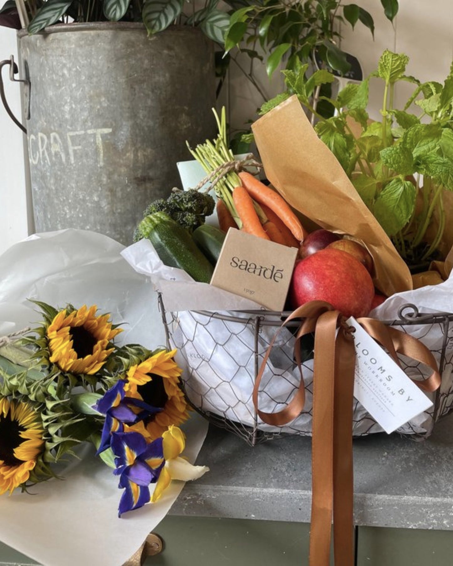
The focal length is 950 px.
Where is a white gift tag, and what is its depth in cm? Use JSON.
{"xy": [384, 384], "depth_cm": 90.9}
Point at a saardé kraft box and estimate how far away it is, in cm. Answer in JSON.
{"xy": [255, 269], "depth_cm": 95.7}
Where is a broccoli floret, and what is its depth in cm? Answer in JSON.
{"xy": [182, 209], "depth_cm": 108.8}
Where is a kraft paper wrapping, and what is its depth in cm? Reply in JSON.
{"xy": [323, 189], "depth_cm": 99.1}
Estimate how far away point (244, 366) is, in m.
0.956
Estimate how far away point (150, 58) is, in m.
1.273
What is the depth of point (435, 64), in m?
1.401
